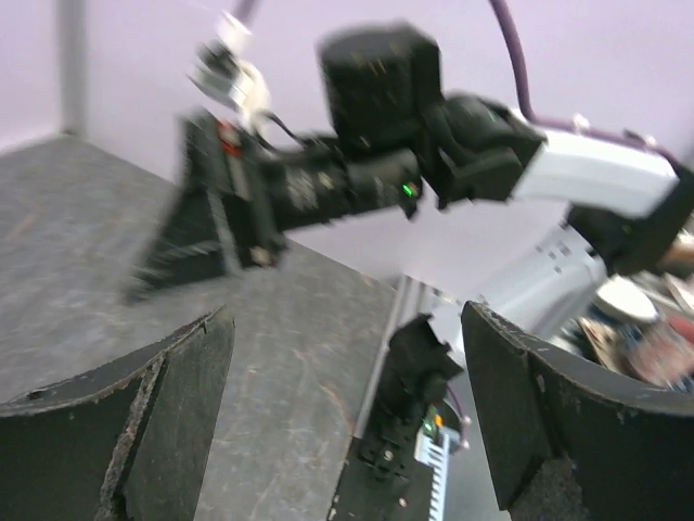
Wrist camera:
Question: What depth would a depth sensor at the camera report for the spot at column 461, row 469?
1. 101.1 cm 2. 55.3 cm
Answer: 2

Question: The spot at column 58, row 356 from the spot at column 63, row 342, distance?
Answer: 2.0 cm.

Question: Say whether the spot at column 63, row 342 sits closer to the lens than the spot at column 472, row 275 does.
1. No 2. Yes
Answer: 2

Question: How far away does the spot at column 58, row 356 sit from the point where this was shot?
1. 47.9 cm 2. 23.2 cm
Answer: 1

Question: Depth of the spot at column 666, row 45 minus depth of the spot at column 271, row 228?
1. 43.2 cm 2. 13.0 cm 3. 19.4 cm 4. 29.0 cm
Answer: 4

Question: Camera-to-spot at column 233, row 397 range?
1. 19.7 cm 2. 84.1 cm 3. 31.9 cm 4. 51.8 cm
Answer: 4

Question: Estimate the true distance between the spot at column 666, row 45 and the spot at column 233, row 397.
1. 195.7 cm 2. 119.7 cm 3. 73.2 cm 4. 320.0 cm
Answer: 3

